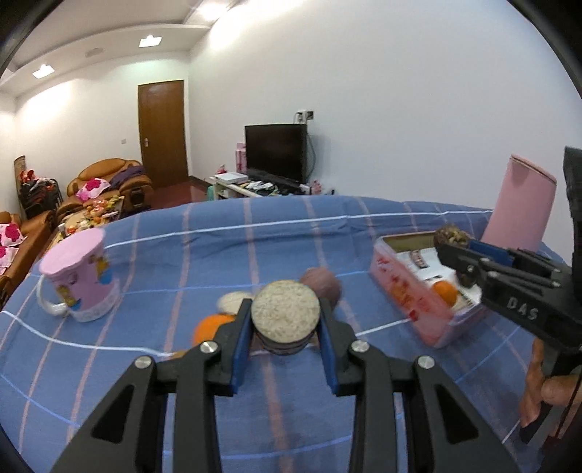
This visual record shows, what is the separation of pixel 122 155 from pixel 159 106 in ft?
3.621

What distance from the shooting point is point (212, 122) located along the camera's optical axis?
270.4 cm

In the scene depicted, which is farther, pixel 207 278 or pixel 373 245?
pixel 373 245

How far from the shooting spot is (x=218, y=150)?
2.783 metres

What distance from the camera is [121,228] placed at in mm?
291

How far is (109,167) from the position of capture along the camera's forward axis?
8.348ft

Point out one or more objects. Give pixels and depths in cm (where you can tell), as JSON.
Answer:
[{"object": "pink mug", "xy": [80, 277]}, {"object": "orange", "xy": [446, 293], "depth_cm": 20.4}, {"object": "blue checked cloth", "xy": [182, 255], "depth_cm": 28.2}, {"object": "purplish round fruit", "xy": [322, 284], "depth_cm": 19.3}]

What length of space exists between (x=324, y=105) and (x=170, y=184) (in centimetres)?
349.8

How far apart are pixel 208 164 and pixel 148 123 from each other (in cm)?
156.7

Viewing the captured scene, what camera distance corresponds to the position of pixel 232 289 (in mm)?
248

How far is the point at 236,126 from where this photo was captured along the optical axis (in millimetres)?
2277

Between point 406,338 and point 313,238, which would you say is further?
point 313,238

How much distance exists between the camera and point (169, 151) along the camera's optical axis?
137.02 inches

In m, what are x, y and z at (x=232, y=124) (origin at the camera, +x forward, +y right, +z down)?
(2.310, -0.616, -1.482)

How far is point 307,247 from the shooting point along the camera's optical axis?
0.988 feet

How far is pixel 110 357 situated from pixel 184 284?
0.129 m

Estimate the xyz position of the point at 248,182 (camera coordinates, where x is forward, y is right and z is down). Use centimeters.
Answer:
(193.2, -32.5, -60.1)

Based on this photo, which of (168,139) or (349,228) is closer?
(349,228)
